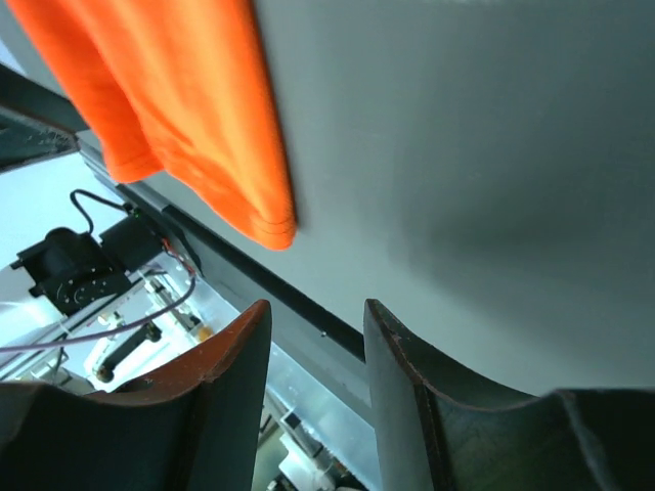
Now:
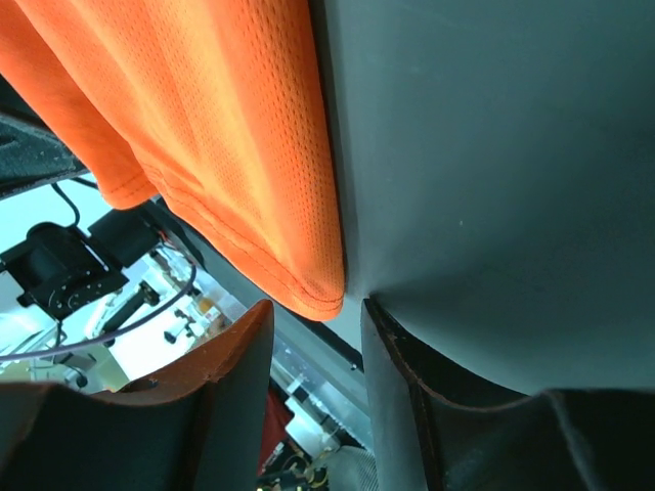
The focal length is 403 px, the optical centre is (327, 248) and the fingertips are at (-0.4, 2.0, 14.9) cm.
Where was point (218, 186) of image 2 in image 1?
[205, 141]
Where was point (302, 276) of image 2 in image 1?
[260, 205]
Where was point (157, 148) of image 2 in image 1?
[161, 116]
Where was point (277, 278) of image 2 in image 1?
[244, 213]
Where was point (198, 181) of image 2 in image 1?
[190, 142]
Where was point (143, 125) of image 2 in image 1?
[152, 95]
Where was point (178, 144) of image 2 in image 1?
[177, 108]
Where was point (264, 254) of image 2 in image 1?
[236, 195]
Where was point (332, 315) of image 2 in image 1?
[284, 242]
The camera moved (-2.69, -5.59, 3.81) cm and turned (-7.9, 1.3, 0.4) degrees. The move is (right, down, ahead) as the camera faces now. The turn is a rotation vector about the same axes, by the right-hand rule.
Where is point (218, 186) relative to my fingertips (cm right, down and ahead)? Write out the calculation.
Match in image 1: (205, 141)
Lens distortion: small
Corrected for the turn = (205, 141) rotated by (7.9, -1.3, -0.4) degrees = (188, 79)
Shift in y = 79 - 186 = -107 px
Pixels from centre = 79 - 248 = -169 px
Depth = (focal length · move down - pixels from centre · move ahead) / shift = (403 · (-5.59) - (-169) · 3.81) / (-107) = (-2252.77 - (-643.89)) / (-107) = -1608.88 / (-107) = 15.0 cm
Right of the camera = (x - centre x) · depth / focal length = (218 - 327) · 15.0 / 403 = -4.1 cm
Down from the camera = (y - centre y) · depth / focal length = (186 - 248) · 15.0 / 403 = -2.3 cm
From the fingertips = (right, down, depth) - fingertips = (-4.1, -2.3, 15.0) - (-0.4, 2.0, 14.9) = (-3.7, -4.3, 0.1) cm
Between the fingers? no
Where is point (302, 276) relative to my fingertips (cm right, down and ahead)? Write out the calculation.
Match in image 1: (260, 205)
Lens distortion: small
Corrected for the turn = (260, 205) rotated by (7.9, -1.3, -0.4) degrees = (248, 148)
Shift in y = 148 - 276 = -128 px
Pixels from centre = 148 - 248 = -100 px
Depth = (focal length · move down - pixels from centre · move ahead) / shift = (403 · (-5.59) - (-100) · 3.81) / (-128) = (-2252.77 - (-381)) / (-128) = -1871.77 / (-128) = 14.6 cm
Right of the camera = (x - centre x) · depth / focal length = (302 - 327) · 14.6 / 403 = -0.9 cm
Down from the camera = (y - centre y) · depth / focal length = (276 - 248) · 14.6 / 403 = 1.0 cm
From the fingertips = (right, down, depth) - fingertips = (-0.9, 1.0, 14.6) - (-0.4, 2.0, 14.9) = (-0.5, -1.0, -0.3) cm
Between the fingers? maybe
